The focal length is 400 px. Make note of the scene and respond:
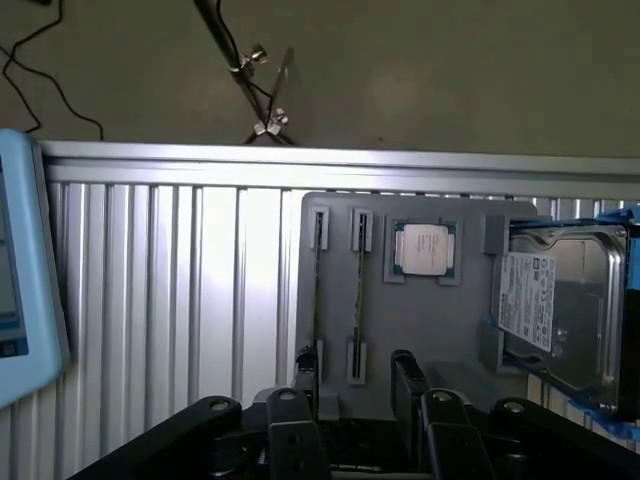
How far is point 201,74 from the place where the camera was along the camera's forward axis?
3.780 feet

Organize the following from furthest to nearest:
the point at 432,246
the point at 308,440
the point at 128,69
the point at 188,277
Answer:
the point at 128,69, the point at 188,277, the point at 432,246, the point at 308,440

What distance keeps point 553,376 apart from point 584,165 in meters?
0.21

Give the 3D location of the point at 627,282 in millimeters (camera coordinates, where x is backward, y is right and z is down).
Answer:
(-192, 152, 19)

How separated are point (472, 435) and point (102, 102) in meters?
1.34

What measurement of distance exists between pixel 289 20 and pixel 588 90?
907mm

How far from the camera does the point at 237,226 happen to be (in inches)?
13.78

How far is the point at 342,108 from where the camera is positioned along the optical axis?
1.15 m

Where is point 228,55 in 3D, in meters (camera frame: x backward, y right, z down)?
(-0.471, -0.110, -0.228)

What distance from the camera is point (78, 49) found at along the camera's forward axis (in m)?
1.15

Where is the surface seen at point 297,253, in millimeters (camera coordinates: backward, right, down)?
(-347, -19, 8)

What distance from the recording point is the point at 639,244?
0.19m

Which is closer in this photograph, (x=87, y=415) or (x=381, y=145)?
(x=87, y=415)

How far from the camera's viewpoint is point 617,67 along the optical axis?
115.0 centimetres

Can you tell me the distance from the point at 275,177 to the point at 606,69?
1282mm

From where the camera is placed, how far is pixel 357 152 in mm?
346

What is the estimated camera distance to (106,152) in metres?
0.34

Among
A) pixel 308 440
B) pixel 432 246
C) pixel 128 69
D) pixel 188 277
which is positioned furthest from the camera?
pixel 128 69

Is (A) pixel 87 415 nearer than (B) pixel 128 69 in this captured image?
Yes

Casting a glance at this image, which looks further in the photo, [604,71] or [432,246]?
[604,71]

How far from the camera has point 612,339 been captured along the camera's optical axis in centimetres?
19.8

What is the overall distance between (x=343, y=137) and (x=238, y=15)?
1.564ft

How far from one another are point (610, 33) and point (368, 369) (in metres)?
1.37
